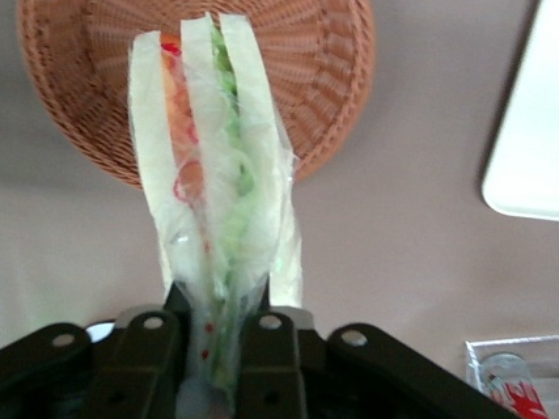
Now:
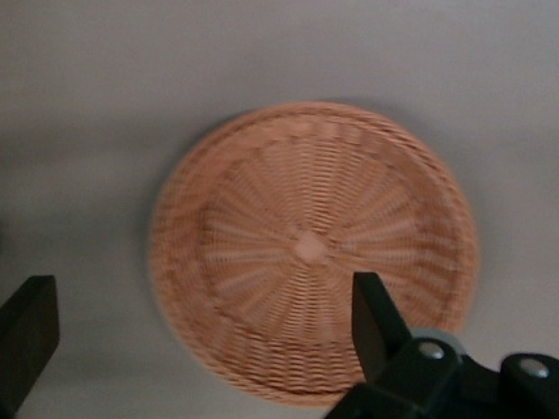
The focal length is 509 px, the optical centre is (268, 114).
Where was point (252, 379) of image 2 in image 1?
[116, 161]
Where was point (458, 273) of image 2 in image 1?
[347, 99]
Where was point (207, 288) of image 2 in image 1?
[83, 62]
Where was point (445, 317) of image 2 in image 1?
[322, 140]
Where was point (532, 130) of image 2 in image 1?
out of view
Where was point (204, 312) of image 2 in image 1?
[77, 85]
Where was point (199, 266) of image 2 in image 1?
[77, 35]
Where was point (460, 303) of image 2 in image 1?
[339, 128]
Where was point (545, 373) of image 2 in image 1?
on the gripper
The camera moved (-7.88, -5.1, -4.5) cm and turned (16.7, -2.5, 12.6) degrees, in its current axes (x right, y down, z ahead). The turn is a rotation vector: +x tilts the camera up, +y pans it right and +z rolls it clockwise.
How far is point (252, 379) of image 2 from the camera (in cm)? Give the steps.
Same point in image 1: (116, 161)
Lens distortion: small
Corrected for the turn = (116, 161) rotated by (-16.7, 2.5, -12.6) degrees = (160, 350)
Parallax in x = 160 - 252 = -92 px
Pixels from centre = 160 - 268 = -108 px
Depth = (focal length · move right - pixels from centre · move ahead) / parallax = (509 · (-7.88) - (-108) · (-4.5)) / (-92) = (-4010.92 - 486) / (-92) = -4496.92 / (-92) = 48.9 cm
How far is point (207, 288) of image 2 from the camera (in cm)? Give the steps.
Same point in image 1: (83, 62)
Lens distortion: small
Corrected for the turn = (83, 62) rotated by (-16.7, 2.5, -12.6) degrees = (113, 250)
Parallax in x = 113 - 207 = -94 px
Pixels from centre = 113 - 268 = -155 px
Depth = (focal length · move right - pixels from centre · move ahead) / parallax = (509 · (-7.88) - (-155) · (-4.5)) / (-94) = (-4010.92 - 697.5) / (-94) = -4708.42 / (-94) = 50.1 cm
